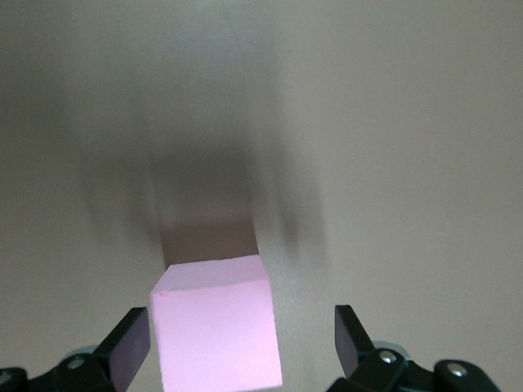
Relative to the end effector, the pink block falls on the left.
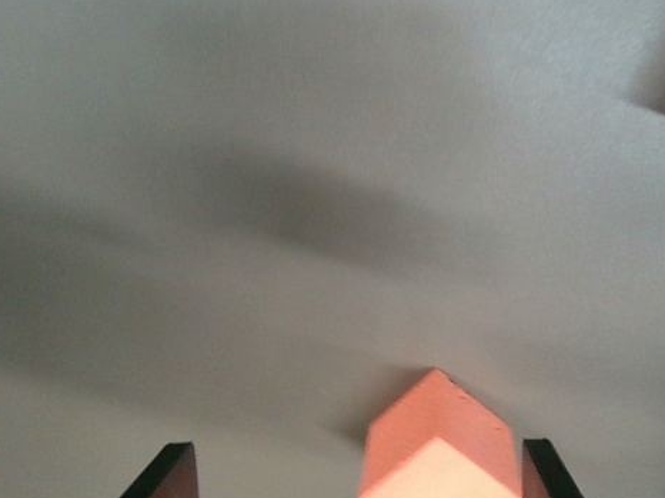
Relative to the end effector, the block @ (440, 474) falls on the right.
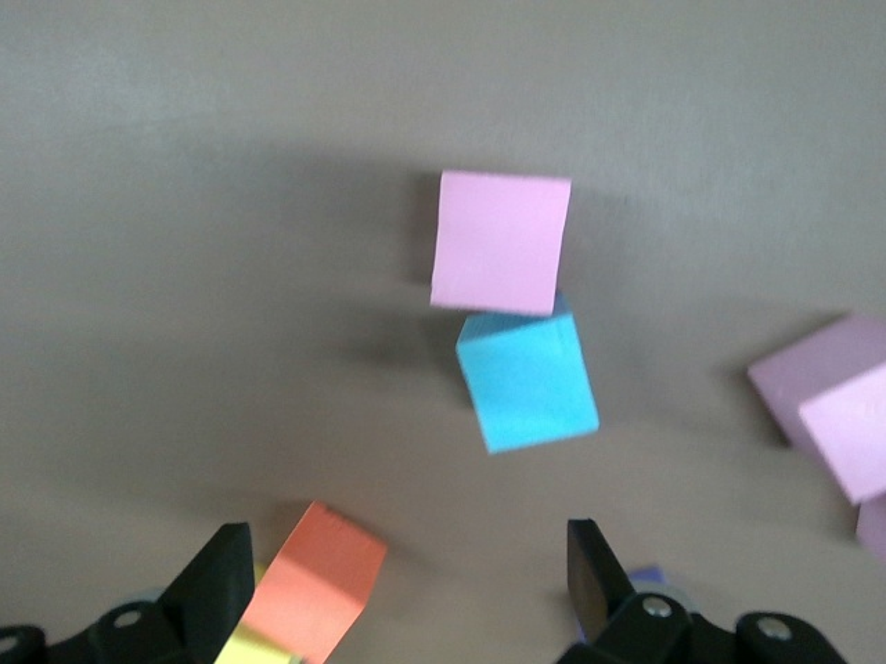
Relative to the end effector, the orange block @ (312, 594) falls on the left.
